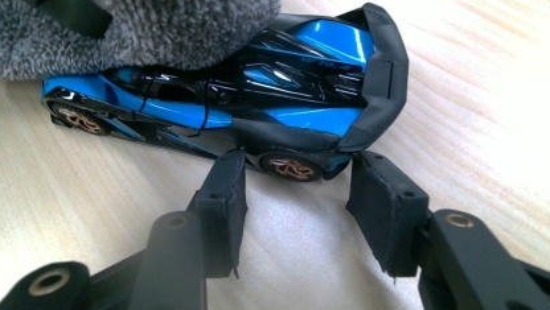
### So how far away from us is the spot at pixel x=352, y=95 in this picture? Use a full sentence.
From where the picture was taken, the spot at pixel x=352, y=95 is about 3.4 in away.

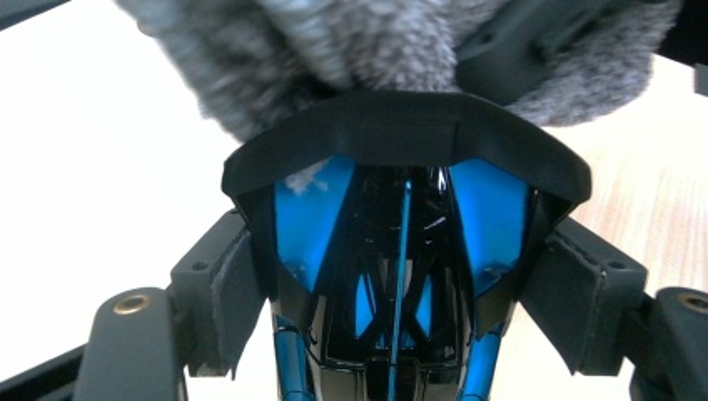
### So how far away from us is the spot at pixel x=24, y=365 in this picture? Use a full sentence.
From where the picture was taken, the spot at pixel x=24, y=365 is about 6.7 in away.

